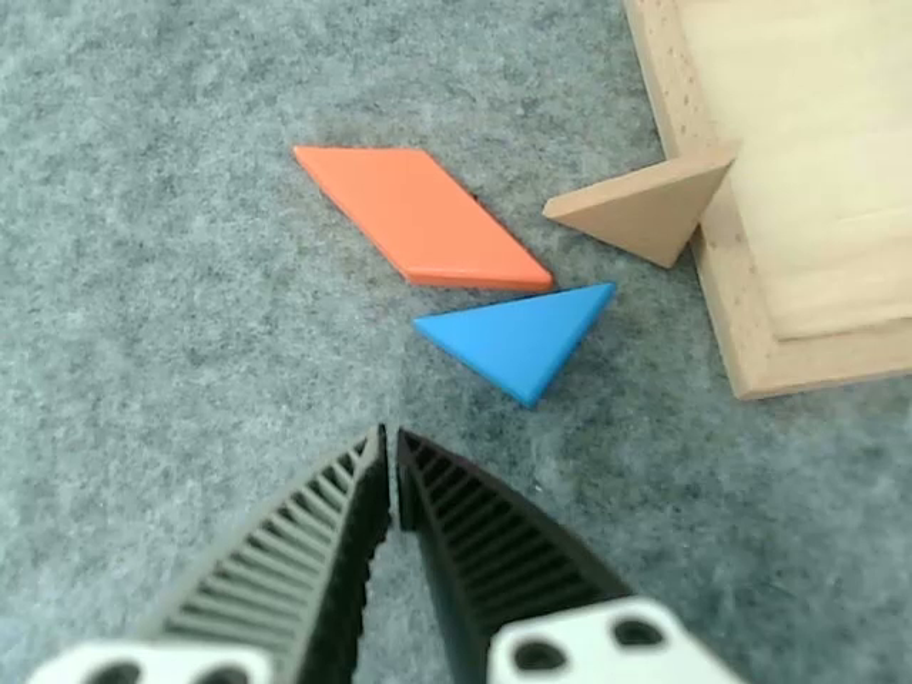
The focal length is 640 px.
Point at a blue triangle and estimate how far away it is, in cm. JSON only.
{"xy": [517, 342], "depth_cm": 14.6}
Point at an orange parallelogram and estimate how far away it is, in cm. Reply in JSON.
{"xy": [435, 234], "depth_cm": 15.7}
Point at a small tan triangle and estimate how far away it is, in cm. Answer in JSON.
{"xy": [644, 213], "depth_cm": 14.6}
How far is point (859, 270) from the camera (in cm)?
15.3
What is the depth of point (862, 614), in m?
0.14
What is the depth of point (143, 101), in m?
0.18
